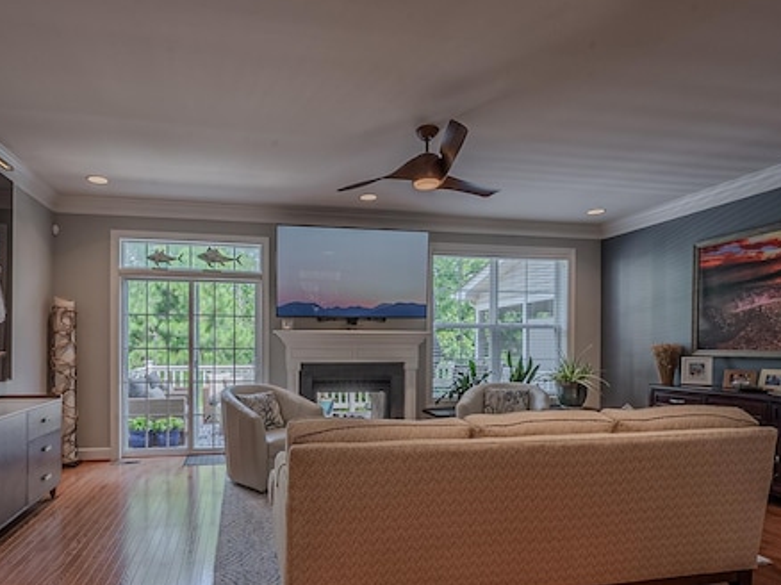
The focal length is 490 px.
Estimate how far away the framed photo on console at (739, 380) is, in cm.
409.0
